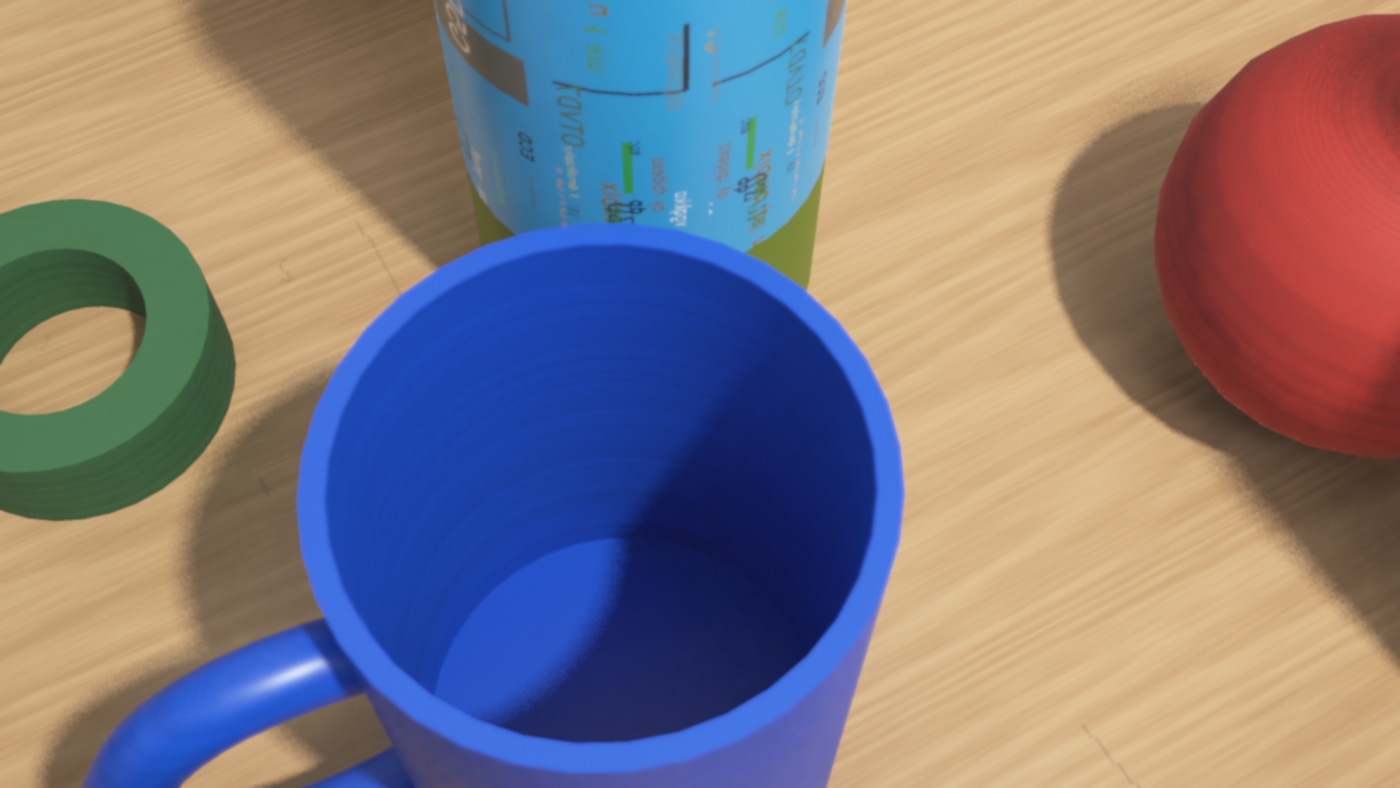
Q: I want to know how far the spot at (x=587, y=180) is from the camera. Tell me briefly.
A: Estimated at 234 mm.
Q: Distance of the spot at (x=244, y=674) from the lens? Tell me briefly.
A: About 182 mm.
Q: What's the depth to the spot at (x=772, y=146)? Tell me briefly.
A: I'd estimate 237 mm.
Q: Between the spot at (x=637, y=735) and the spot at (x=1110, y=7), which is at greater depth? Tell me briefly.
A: The spot at (x=1110, y=7) is further.
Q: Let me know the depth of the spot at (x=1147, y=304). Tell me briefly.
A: Maybe 301 mm.
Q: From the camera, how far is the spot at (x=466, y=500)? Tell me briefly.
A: Estimated at 237 mm.
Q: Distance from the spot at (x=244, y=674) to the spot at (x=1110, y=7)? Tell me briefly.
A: 230 mm
